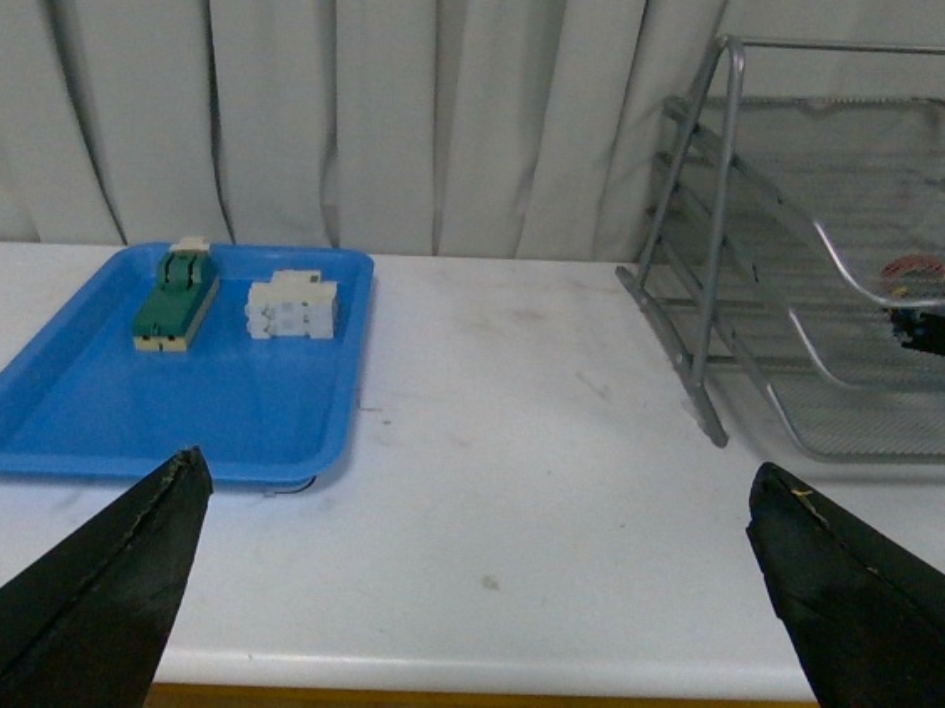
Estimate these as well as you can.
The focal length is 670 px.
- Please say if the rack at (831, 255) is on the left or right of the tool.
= right
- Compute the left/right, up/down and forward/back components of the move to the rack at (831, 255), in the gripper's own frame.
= right 22.8 cm, down 8.6 cm, forward 26.0 cm
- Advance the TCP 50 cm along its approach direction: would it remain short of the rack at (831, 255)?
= nope
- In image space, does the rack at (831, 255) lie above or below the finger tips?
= above
